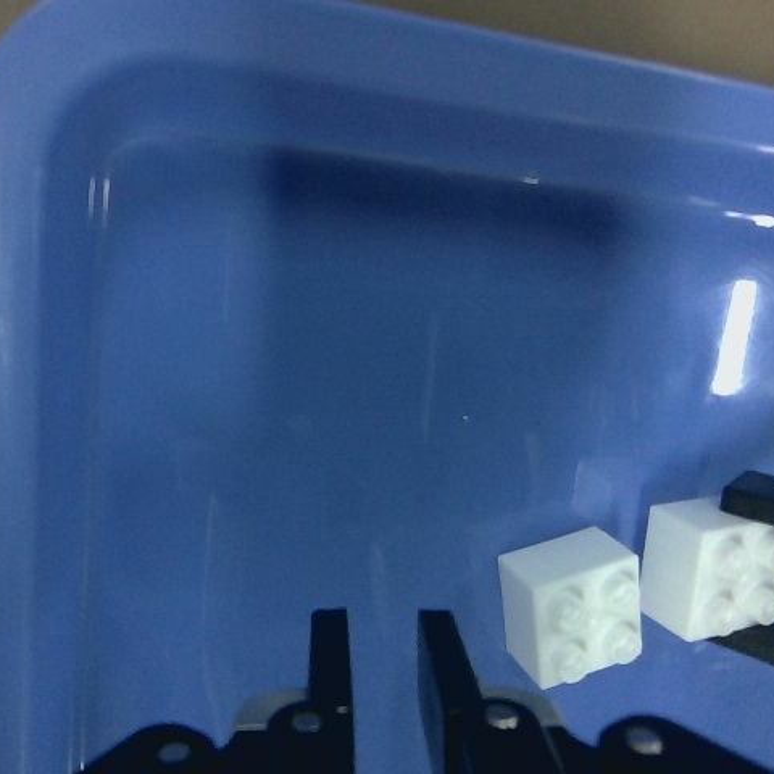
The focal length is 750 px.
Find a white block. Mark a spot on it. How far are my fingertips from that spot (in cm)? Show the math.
Where the fingertips would meet: pixel (383, 658), depth ≈ 16.0 cm
White block: pixel (570, 589), depth ≈ 19.5 cm
Forward = object depth - fingertip depth = 19.5 - 16.0 = 3.5 cm
Right of the fingertips ≈ 5.1 cm
Down from the fingertips ≈ -0.6 cm
Distance = √(forward² + right² + down²) = √(3.5² + 5.1² + (-0.6)²) = 6.2 cm
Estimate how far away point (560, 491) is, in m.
0.211
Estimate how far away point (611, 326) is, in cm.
20.2
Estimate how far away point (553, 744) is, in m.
0.113
